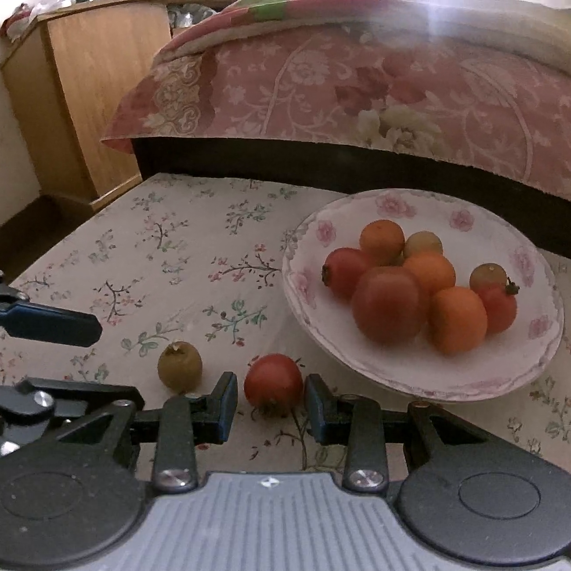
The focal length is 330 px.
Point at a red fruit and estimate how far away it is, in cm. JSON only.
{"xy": [274, 382], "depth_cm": 13.4}
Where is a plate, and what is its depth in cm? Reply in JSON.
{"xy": [420, 378], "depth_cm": 14.7}
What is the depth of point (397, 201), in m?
0.24
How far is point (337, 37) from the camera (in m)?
0.21
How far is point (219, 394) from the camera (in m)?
0.11
